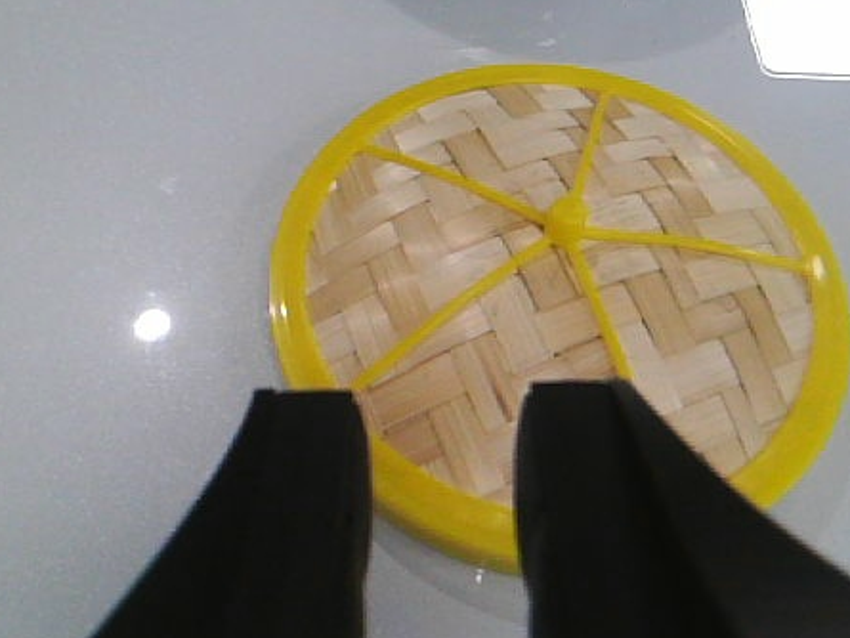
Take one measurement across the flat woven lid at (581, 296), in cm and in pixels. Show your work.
True size ≈ 21.6 cm
Edges: (286, 373), (824, 234)
Apparent size = sqrt((824 - 286)^2 + (373 - 234)^2) = 556 px
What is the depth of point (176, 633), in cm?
7.2
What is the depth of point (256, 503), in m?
0.09
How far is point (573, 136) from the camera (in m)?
0.39
